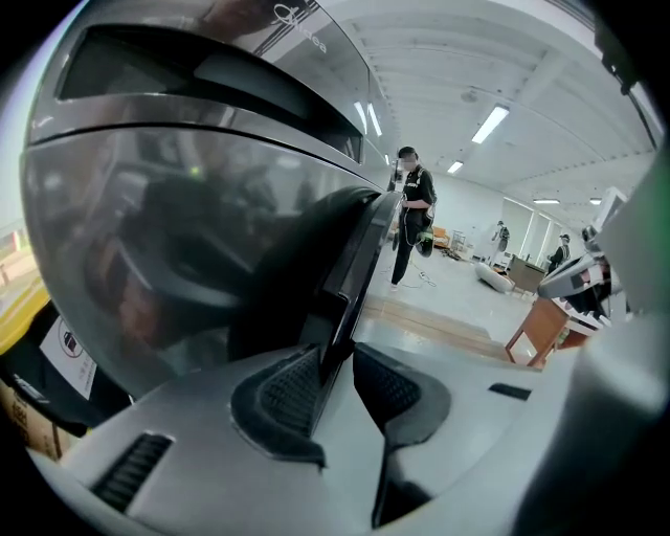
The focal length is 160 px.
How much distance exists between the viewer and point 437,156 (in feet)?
11.52

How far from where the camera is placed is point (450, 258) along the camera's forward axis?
164.52 inches

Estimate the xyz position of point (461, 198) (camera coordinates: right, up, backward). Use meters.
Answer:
(4.313, 2.375, -4.330)

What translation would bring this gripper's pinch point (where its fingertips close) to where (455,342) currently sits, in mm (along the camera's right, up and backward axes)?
(878, -506, -822)

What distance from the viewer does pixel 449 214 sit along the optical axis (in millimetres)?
4695

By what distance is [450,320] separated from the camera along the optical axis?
1.29 metres

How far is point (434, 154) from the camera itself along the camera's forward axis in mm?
3440

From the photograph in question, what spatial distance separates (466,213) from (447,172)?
1.54m

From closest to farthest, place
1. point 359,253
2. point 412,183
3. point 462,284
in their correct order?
point 359,253 → point 412,183 → point 462,284

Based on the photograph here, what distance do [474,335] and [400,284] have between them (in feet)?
3.97

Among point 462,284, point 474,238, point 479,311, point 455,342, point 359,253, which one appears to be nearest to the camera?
point 359,253

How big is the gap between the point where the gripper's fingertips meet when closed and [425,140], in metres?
4.72

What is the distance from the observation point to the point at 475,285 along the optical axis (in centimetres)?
253.1

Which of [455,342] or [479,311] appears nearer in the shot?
[455,342]

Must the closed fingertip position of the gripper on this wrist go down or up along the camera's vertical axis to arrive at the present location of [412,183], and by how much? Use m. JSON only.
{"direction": "up", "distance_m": 0.915}

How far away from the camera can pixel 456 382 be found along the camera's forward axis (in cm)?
57.1

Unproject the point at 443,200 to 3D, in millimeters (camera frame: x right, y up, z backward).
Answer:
(3767, 2344, -4659)

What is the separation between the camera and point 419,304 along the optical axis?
1723 millimetres

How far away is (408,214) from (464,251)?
14.988 feet

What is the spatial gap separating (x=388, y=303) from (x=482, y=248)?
5.68m

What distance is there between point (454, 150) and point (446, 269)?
9.804ft

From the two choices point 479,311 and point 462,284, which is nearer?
point 479,311

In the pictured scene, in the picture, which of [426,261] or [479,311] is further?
[426,261]

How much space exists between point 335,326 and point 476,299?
9.742 feet

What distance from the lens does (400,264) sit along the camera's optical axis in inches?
70.17

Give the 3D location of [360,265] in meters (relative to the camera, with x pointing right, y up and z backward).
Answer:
(0.018, 0.001, -0.116)
